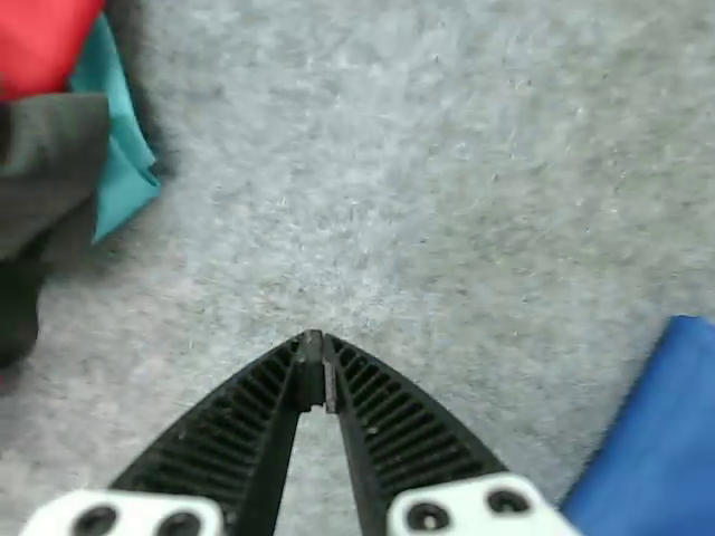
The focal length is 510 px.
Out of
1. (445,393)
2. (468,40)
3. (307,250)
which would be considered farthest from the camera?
(445,393)

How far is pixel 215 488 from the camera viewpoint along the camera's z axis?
0.261 feet

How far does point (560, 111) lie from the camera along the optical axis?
14.7 cm

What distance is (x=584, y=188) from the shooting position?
0.155 metres

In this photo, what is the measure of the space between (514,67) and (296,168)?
6.8 cm

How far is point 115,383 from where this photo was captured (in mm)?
179

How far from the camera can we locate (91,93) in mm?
121

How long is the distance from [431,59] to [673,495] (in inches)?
6.69

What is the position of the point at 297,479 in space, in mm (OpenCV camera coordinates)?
(-19, 83, 195)

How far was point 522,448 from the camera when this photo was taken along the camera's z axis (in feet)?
0.629

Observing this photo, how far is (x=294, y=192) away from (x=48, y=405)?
4.69 inches

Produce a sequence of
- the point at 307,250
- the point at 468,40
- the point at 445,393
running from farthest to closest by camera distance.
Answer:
the point at 445,393 > the point at 307,250 > the point at 468,40

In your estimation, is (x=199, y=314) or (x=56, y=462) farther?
(x=56, y=462)

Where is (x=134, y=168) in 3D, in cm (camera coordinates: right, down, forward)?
(-5.7, -2.6, 13.8)

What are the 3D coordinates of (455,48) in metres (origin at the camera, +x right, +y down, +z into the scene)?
(0.030, -0.059, 0.141)

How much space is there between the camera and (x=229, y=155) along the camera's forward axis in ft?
0.495

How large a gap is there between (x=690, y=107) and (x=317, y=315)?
128 mm

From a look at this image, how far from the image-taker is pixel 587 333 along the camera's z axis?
173 mm

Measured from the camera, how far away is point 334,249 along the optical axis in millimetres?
161

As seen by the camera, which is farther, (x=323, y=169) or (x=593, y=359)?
(x=593, y=359)

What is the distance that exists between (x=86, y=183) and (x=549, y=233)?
0.134 meters

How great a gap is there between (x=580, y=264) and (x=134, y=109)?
144 millimetres
